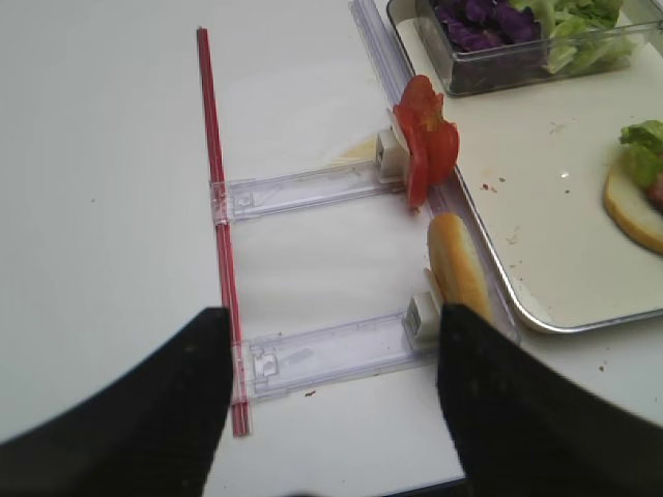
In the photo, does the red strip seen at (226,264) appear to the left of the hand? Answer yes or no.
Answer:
Yes.
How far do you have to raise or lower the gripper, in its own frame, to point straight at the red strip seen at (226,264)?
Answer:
Down: 9.4 centimeters.
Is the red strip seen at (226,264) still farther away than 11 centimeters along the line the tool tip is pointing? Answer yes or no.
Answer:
Yes.
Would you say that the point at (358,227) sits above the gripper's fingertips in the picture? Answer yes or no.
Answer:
Yes.
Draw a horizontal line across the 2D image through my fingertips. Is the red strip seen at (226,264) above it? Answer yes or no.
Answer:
Yes.
